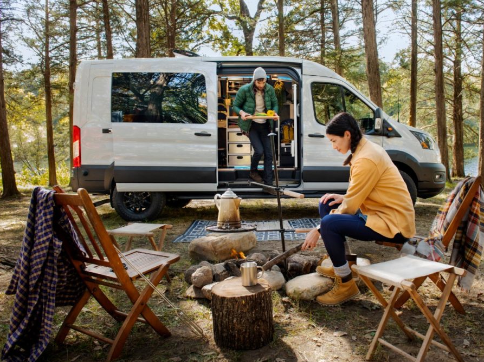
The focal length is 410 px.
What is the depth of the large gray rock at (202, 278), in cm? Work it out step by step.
Edges: (202, 266), (202, 287)
Real size ≈ 17.5 cm
Size in the image = 287 - 266 = 21 px
Distance = focal length × real size / size in the image = 410 × 17.5 / 21 = 341.7 cm
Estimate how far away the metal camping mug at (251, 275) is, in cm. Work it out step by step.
Edges: (251, 261), (251, 286)
Real size ≈ 15.7 cm
Size in the image = 286 - 261 = 25 px
Distance = focal length × real size / size in the image = 410 × 15.7 / 25 = 257.5 cm
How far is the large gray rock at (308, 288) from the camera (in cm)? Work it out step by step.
Edges: (285, 292), (333, 281)
Real size ≈ 38.1 cm
Size in the image = √((333 - 285)² + (292 - 281)²) = 49 px
Distance = focal length × real size / size in the image = 410 × 38.1 / 49 = 318.8 cm
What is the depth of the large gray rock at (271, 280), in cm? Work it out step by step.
Edges: (258, 280), (285, 280)
Real size ≈ 22.3 cm
Size in the image = 285 - 258 = 27 px
Distance = focal length × real size / size in the image = 410 × 22.3 / 27 = 338.6 cm
